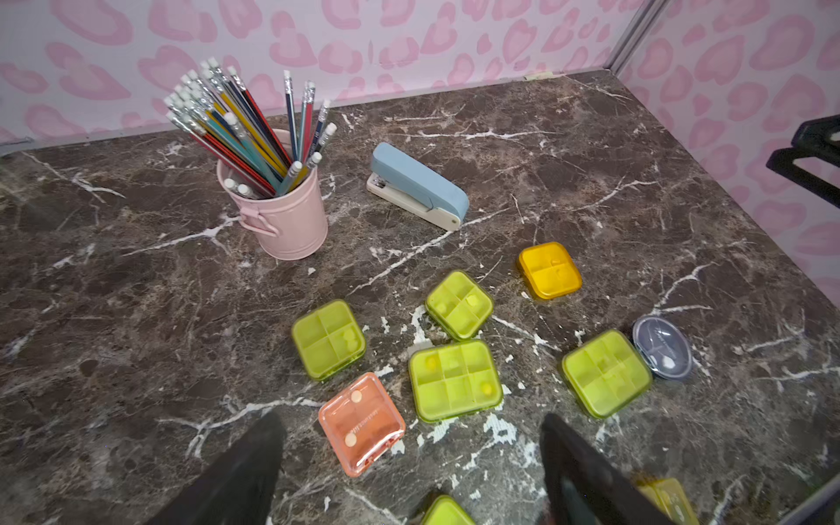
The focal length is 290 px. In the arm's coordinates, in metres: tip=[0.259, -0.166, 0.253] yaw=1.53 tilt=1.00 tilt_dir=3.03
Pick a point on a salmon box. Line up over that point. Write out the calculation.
Salmon box: at (360, 422)
Where the gripper would land: (384, 439)
Offset right in the image ≈ -0.024 m
Offset up in the image ≈ 0.014 m
Image right, in the arm's axes = (cos(yaw), sin(yaw)) = (cos(1.53), sin(1.53)) = (0.041, 0.999)
Image up, in the arm's axes = (-sin(yaw), cos(yaw)) = (-0.999, 0.041)
Move = offset right × image right + offset up × image up = -0.024 × (0.041, 0.999) + 0.014 × (-0.999, 0.041) = (-0.015, -0.023) m
Target = tip + move = (0.259, -0.166) + (-0.015, -0.023) = (0.244, -0.189) m
Length of the move = √((-0.015)² + (-0.023)²) = 0.027 m
Lined up already (within 0.02 m)? 0.027 ≥ 0.02, so no
